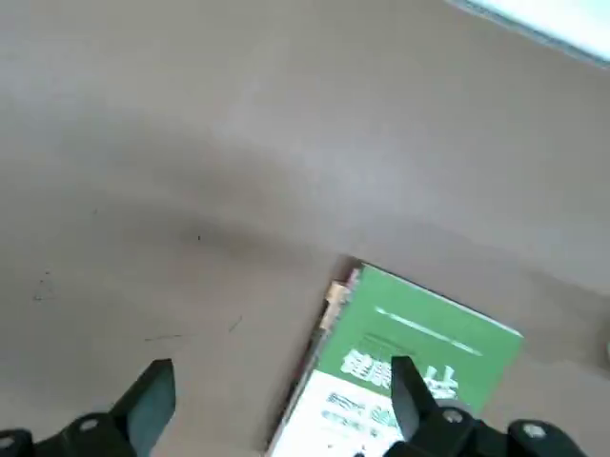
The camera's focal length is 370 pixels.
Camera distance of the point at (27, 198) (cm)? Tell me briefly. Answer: 35.5 cm or so.
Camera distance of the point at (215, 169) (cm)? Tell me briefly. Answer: 36.1 cm or so.
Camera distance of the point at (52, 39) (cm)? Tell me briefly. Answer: 33.6 cm or so.
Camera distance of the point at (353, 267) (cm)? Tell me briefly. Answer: 38.3 cm or so.
